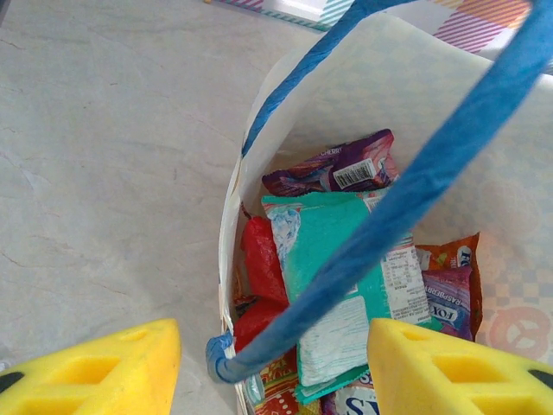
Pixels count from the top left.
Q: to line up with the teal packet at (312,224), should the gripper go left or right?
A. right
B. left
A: A
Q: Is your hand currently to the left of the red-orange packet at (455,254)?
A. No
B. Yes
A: B
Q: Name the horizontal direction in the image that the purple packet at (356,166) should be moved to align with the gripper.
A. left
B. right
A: A
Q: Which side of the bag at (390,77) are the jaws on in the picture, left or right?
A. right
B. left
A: B
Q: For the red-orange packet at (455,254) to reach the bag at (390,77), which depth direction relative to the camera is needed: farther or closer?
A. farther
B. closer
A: B
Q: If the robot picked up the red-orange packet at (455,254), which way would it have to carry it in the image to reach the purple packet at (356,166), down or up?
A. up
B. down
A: A
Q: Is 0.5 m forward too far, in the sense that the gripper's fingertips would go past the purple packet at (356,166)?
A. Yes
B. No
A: A
